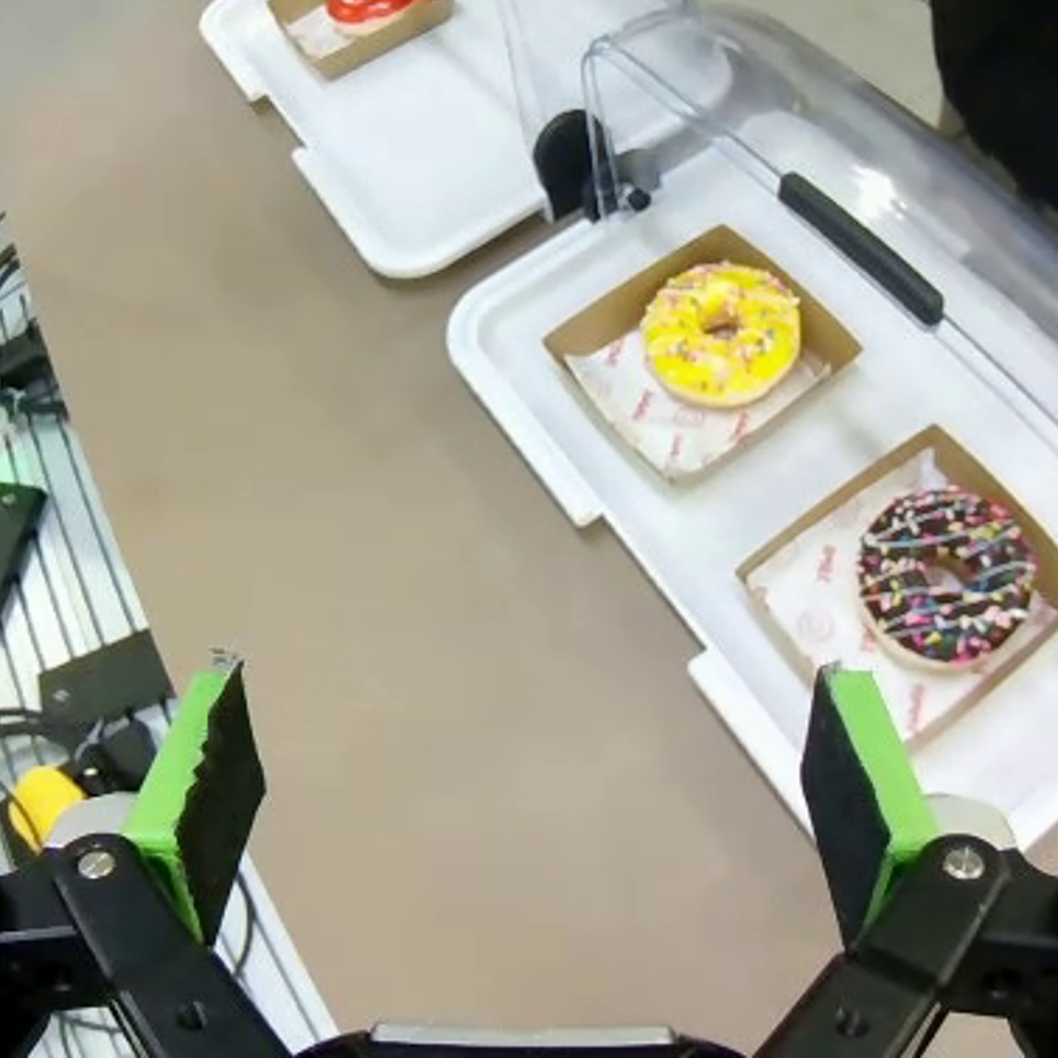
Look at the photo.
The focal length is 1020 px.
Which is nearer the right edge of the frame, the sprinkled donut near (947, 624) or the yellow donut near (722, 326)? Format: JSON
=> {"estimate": "the sprinkled donut"}
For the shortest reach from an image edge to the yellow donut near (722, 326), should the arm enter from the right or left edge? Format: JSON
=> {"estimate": "right"}
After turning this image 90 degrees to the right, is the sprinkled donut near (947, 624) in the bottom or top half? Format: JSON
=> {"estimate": "bottom"}
